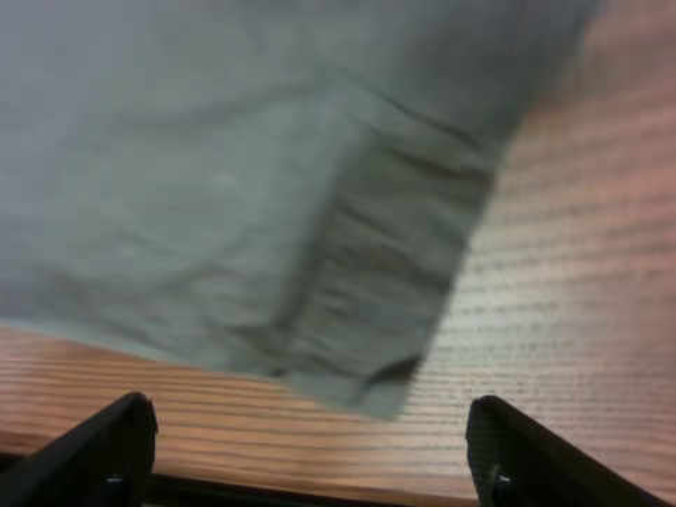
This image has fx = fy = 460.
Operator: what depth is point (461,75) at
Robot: Estimated at 14.4 centimeters.
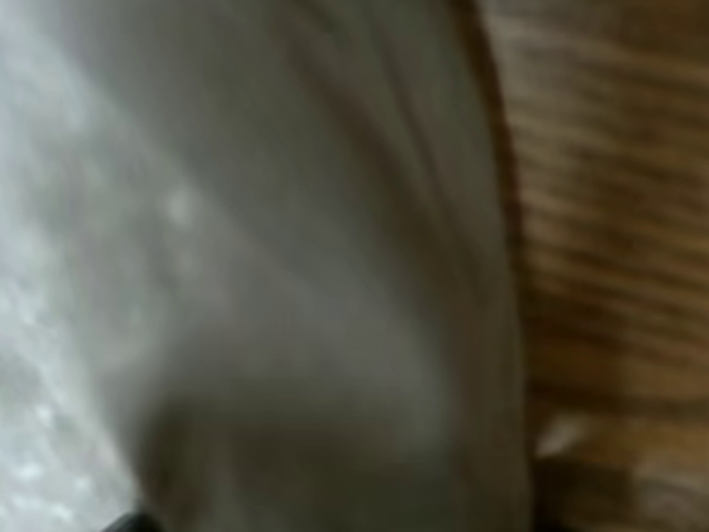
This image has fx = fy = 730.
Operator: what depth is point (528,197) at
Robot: Estimated at 7.8 centimeters.
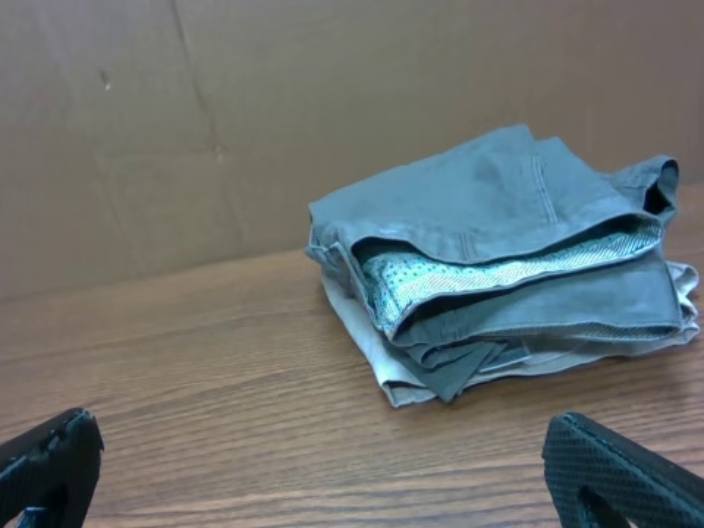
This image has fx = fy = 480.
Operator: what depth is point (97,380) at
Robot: Estimated at 43.2 centimeters.
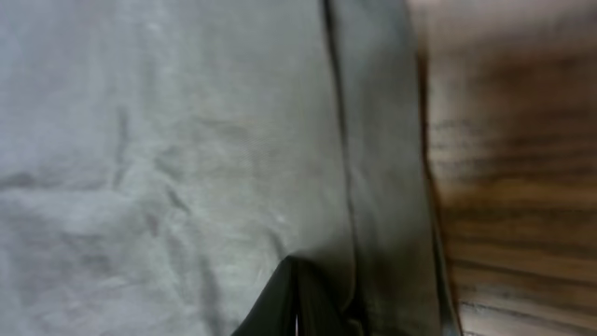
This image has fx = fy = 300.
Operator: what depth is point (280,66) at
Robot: Estimated at 8.8 centimeters.
